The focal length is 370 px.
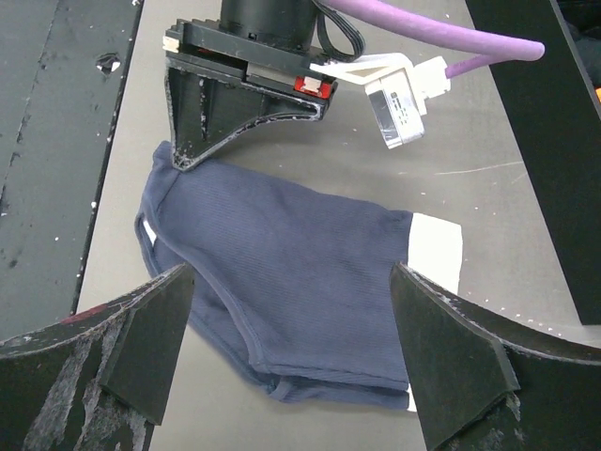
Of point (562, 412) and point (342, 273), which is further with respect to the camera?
point (342, 273)

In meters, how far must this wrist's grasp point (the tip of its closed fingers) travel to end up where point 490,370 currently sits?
0.086

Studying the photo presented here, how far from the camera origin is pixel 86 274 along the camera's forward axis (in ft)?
0.827

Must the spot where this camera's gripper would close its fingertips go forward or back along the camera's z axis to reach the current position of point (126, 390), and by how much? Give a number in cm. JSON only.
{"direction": "back", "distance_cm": 5.7}

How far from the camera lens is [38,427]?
2.47 inches

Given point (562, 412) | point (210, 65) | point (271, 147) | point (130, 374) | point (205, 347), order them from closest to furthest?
point (562, 412) → point (130, 374) → point (210, 65) → point (205, 347) → point (271, 147)

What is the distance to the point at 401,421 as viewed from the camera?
255 mm

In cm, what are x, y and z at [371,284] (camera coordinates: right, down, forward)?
(5.4, 4.2, 27.8)

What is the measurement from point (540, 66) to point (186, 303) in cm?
32.8

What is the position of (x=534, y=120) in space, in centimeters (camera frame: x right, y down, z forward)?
(20.0, -9.2, 31.0)

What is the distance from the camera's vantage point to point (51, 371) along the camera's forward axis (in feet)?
0.210

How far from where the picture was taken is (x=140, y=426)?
10.1cm

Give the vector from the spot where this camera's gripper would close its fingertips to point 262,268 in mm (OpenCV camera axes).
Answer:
(-24, 9, 119)

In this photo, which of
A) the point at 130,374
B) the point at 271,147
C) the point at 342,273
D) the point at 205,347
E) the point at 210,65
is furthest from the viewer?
the point at 271,147

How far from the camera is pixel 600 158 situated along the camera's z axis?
0.855 feet

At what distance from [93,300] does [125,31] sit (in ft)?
0.731

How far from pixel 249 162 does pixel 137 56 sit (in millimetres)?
132

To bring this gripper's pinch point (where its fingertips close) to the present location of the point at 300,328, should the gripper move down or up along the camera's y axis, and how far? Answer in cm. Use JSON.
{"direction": "down", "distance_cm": 5.1}

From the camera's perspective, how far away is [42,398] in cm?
6.2

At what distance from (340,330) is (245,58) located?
0.188m

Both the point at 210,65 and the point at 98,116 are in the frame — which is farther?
the point at 98,116

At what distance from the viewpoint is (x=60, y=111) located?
27.8 centimetres

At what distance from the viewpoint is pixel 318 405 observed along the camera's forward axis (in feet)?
0.823

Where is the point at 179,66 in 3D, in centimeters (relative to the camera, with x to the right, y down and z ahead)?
(-7.0, -9.4, 21.2)

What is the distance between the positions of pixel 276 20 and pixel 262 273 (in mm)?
162

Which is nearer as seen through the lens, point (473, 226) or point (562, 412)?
point (562, 412)

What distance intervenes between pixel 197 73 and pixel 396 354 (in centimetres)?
22.9
